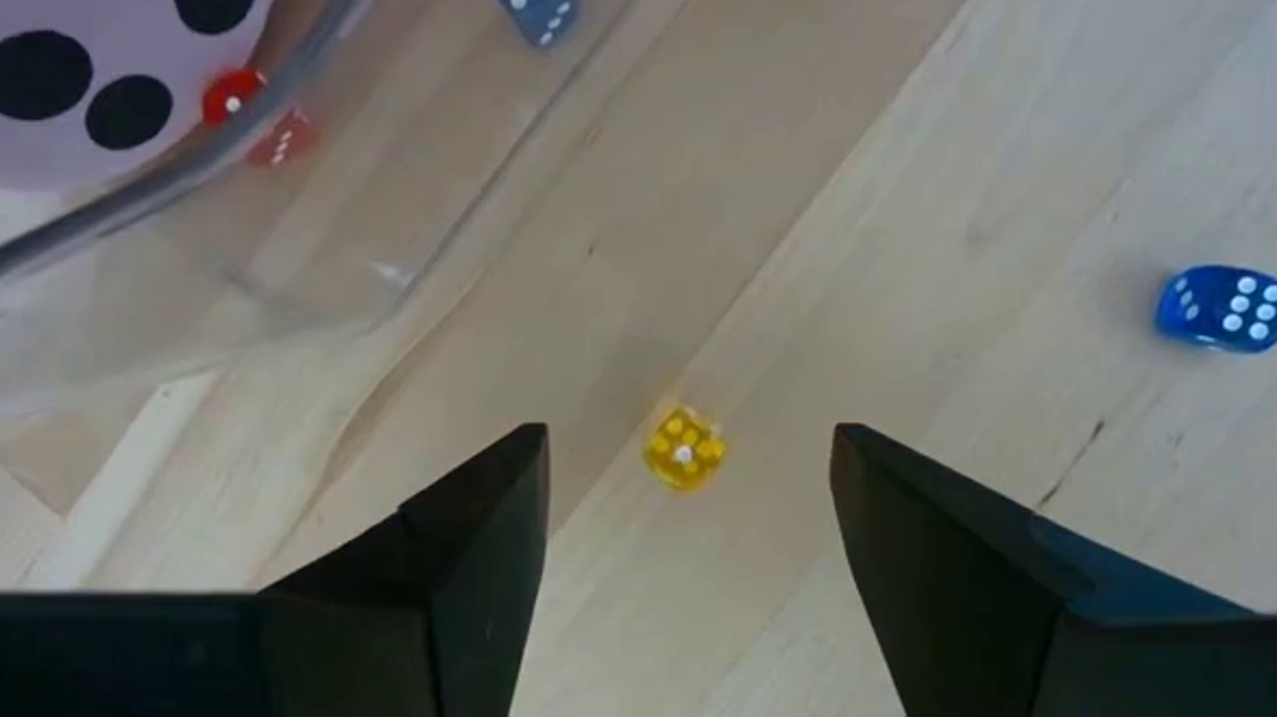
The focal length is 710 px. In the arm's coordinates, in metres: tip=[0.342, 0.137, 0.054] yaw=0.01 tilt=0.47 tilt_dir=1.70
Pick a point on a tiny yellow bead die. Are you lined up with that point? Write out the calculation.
Tiny yellow bead die: at (687, 447)
Where the gripper would land: (679, 444)
Error right in the image ≈ 0.002 m
Error up in the image ≈ 0.000 m
Image right, in the arm's axes = (cos(yaw), sin(yaw)) = (cos(0.01), sin(0.01)) = (1.000, 0.010)
Image up, in the arm's axes = (-sin(yaw), cos(yaw)) = (-0.010, 1.000)
Move = error right × image right + error up × image up = 0.002 × (1.000, 0.010) + 0.000 × (-0.010, 1.000) = (0.002, 0.000) m
Goal = tip + move = (0.342, 0.137) + (0.002, 0.000) = (0.344, 0.137) m
Distance to move = √(0.002² + 0.000²) = 0.002 m
Lined up (within 0.02 m)? 0.002 < 0.02, so yes
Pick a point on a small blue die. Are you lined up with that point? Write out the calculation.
Small blue die: at (1225, 310)
Where the gripper would land: (679, 444)
Error right in the image ≈ 0.102 m
Error up in the image ≈ 0.025 m
Image right, in the arm's axes = (cos(yaw), sin(yaw)) = (cos(0.01), sin(0.01)) = (1.000, 0.010)
Image up, in the arm's axes = (-sin(yaw), cos(yaw)) = (-0.010, 1.000)
Move = error right × image right + error up × image up = 0.102 × (1.000, 0.010) + 0.025 × (-0.010, 1.000) = (0.102, 0.026) m
Goal = tip + move = (0.342, 0.137) + (0.102, 0.026) = (0.444, 0.163) m
Distance to move = √(0.102² + 0.026²) = 0.105 m
Lined up (within 0.02 m)? 0.105 ≥ 0.02, so no
